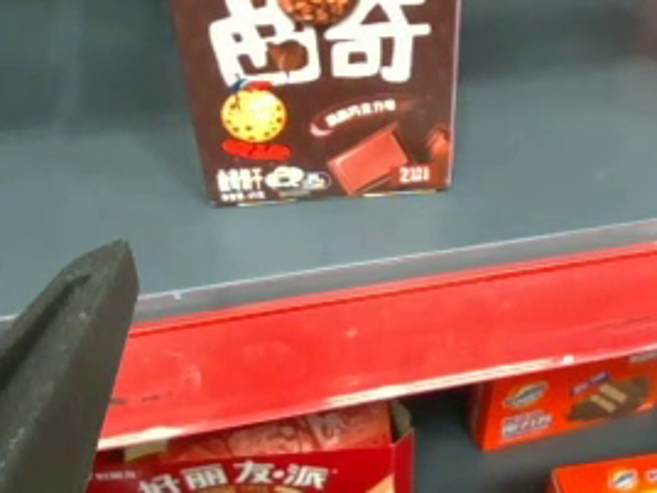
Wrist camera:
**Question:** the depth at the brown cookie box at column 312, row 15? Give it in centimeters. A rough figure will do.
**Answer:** Approximately 25 cm.

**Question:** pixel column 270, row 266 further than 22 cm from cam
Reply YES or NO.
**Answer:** YES.

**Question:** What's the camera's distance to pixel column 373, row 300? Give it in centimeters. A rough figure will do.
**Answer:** Approximately 27 cm.

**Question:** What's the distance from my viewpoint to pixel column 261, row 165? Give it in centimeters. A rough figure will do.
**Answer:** Approximately 29 cm.

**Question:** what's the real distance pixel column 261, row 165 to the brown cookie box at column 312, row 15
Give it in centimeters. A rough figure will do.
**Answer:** Approximately 6 cm.

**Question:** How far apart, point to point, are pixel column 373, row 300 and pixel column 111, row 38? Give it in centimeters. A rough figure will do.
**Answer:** Approximately 22 cm.

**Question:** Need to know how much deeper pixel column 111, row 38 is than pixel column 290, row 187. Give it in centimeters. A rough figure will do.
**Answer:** Approximately 11 cm.

